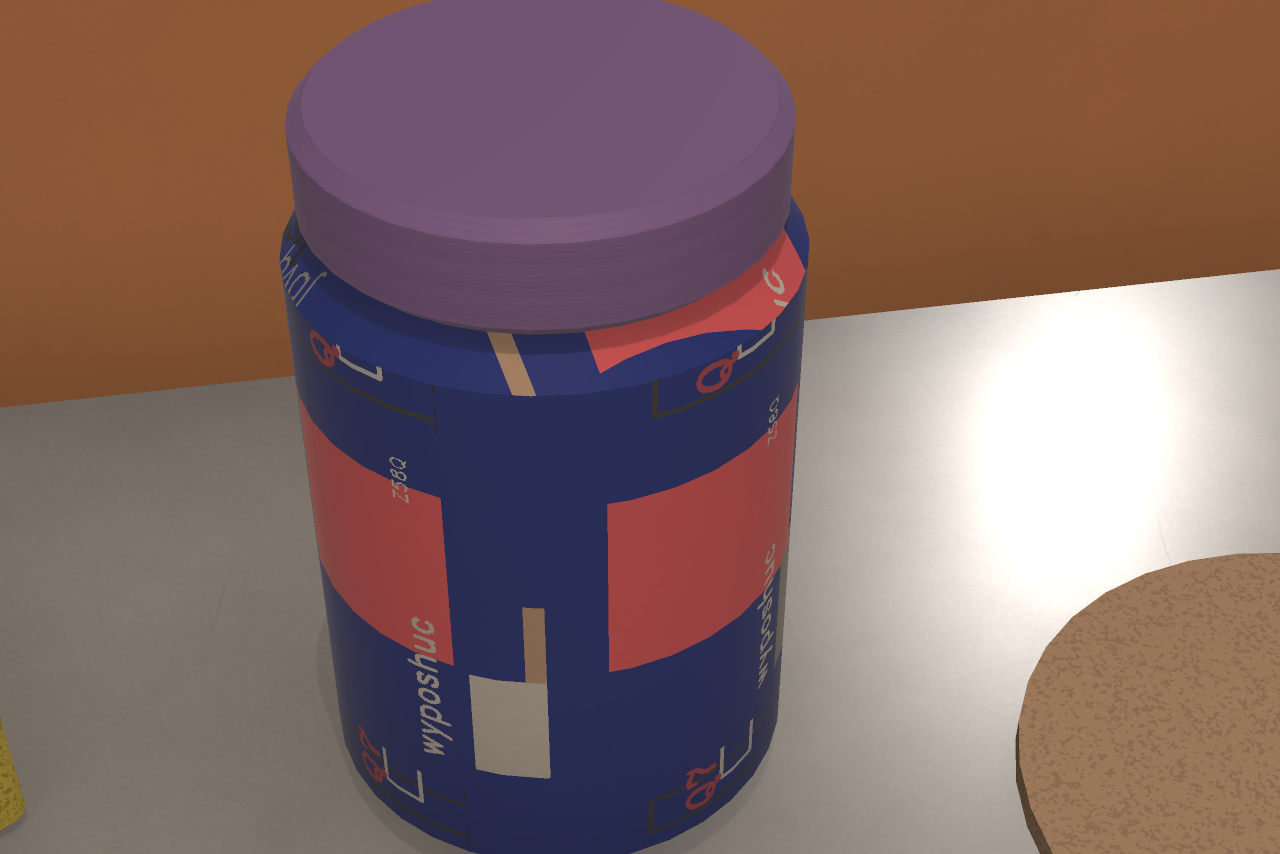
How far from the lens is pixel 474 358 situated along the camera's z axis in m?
0.214

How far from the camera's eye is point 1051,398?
35.4 cm

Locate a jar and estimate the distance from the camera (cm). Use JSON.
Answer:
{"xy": [549, 410], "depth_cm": 21.5}

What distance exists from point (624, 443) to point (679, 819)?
0.225 ft

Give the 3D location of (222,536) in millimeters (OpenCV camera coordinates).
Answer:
(-69, 18, 323)

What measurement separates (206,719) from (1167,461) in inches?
6.63

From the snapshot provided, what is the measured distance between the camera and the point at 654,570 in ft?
0.765

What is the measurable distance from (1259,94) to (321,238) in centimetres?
21.1

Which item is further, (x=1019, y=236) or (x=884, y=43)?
(x=1019, y=236)

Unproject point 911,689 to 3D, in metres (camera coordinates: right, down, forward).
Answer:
(0.041, 0.040, 0.296)

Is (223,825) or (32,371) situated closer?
(223,825)

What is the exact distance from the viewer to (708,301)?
0.722ft

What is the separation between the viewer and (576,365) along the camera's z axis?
214mm

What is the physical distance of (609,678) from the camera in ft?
0.793

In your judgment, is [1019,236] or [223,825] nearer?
[223,825]

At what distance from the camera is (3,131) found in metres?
0.318

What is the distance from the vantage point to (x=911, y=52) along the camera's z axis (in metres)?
0.341

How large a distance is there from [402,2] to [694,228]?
0.414ft
